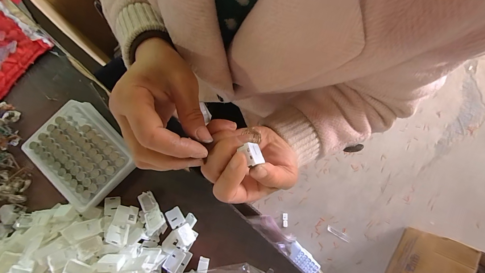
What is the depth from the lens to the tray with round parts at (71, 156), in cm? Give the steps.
Edge pixels: (48, 119), (113, 189)
Physical span across the line of sight ~ 13.4 cm
Span in pixels = sqrt((113 - 48)**2 + (189 - 119)**2) = 96 px
Focal length ~ 230 px
Depth = focal length * physical span / span in pixels = 230 * 13.4 / 96 = 32.1 cm
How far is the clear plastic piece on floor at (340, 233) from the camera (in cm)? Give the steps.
Edge pixels: (326, 228), (350, 240)
Physical span across the line of sight ~ 11.3 cm
Span in pixels = sqrt((350 - 326)**2 + (240 - 228)**2) = 27 px
Depth = focal length * physical span / span in pixels = 230 * 11.3 / 27 = 96.3 cm
